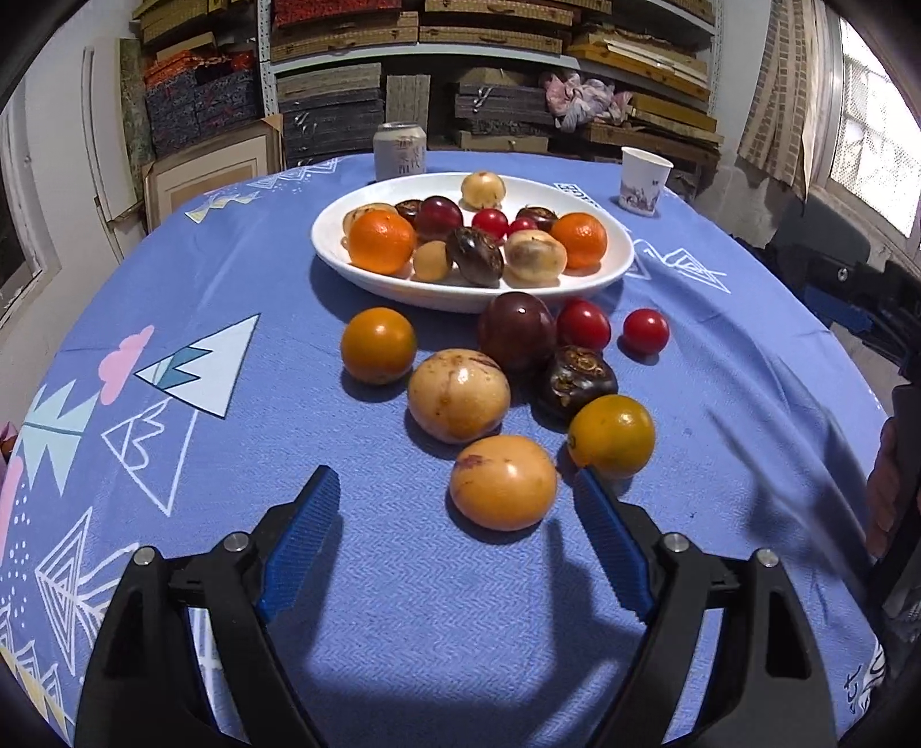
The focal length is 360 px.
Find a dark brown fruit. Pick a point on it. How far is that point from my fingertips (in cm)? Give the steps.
Where the fingertips would meet: pixel (453, 471), depth ≈ 13.1 cm
Dark brown fruit: pixel (516, 331), depth ≈ 15.5 cm
Forward = object depth − fingertip depth = 15.5 − 13.1 = 2.4 cm
Right of the fingertips ≈ 2.8 cm
Down from the fingertips ≈ -5.6 cm
Straight-line distance = √(forward² + right² + down²) = √(2.4² + 2.8² + (-5.6)²) = 6.7 cm
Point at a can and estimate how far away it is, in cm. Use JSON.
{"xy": [398, 141], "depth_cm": 34.2}
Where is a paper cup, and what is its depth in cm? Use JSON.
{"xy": [644, 172], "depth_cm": 35.0}
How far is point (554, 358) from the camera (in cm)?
16.9
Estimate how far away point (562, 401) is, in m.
0.157
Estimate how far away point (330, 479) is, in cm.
10.8
